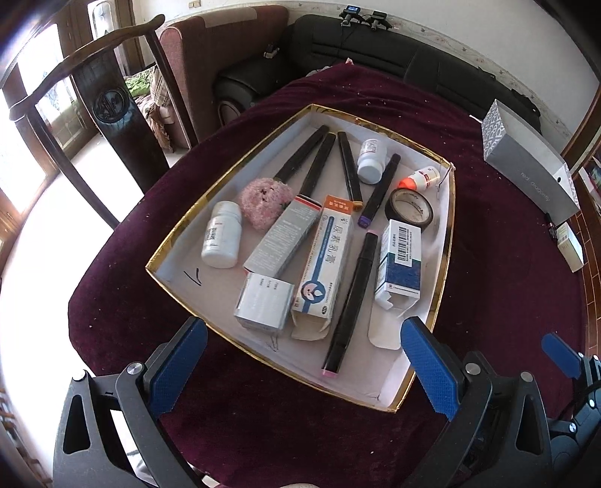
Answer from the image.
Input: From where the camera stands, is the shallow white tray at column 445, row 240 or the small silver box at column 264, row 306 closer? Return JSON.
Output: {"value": "small silver box"}
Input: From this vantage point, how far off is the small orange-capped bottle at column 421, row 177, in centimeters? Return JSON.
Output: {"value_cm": 25.5}
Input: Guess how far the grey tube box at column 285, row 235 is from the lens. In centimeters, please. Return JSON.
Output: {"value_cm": 20.0}
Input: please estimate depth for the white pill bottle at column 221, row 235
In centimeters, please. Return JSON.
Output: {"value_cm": 19.5}
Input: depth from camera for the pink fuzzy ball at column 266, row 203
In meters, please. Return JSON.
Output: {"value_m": 0.216}
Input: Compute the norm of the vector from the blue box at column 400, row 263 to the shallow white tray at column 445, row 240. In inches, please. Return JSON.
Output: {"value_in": 3.0}
